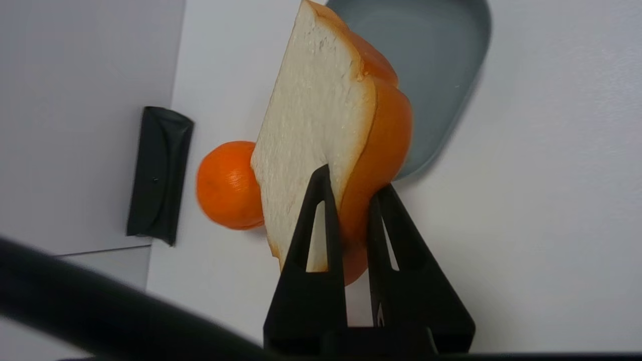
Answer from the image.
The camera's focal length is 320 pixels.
longest extent of the flat black pouch: 6.6 inches
the round orange fruit or the flat black pouch nearer camera: The round orange fruit
distance the round orange fruit at [225, 186] to the grey-blue square dish at [441, 60]: 6.8 inches
closer one (the grey-blue square dish, the white table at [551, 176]): The white table
